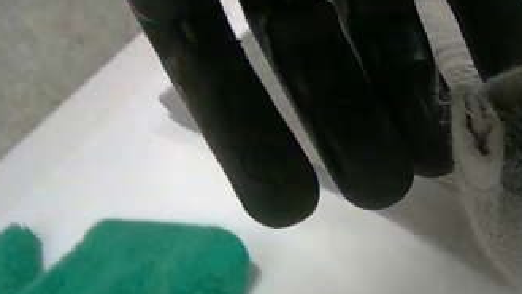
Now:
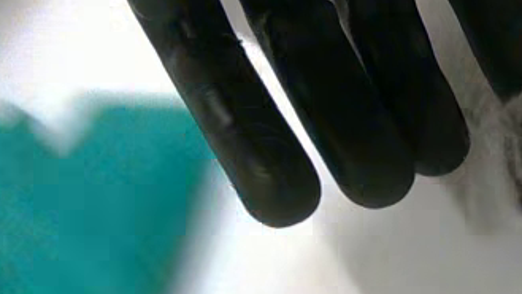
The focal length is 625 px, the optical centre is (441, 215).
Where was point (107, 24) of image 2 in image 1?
[130, 151]
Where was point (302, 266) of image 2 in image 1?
out of view
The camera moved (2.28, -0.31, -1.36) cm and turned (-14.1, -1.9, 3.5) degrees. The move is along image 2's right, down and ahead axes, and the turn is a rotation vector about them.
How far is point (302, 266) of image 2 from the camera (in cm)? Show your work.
Match in image 1: out of view, so can't triangulate
Estimated depth: about 19.4 cm
